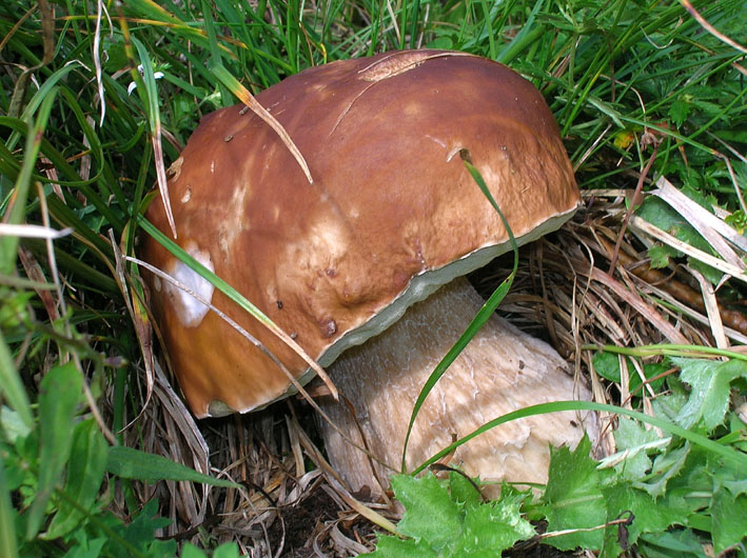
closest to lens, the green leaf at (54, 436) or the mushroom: the green leaf
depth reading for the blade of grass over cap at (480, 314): 27cm
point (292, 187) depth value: 26cm
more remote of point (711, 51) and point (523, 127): point (711, 51)
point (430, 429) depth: 31cm
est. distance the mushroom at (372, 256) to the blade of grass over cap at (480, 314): 4cm
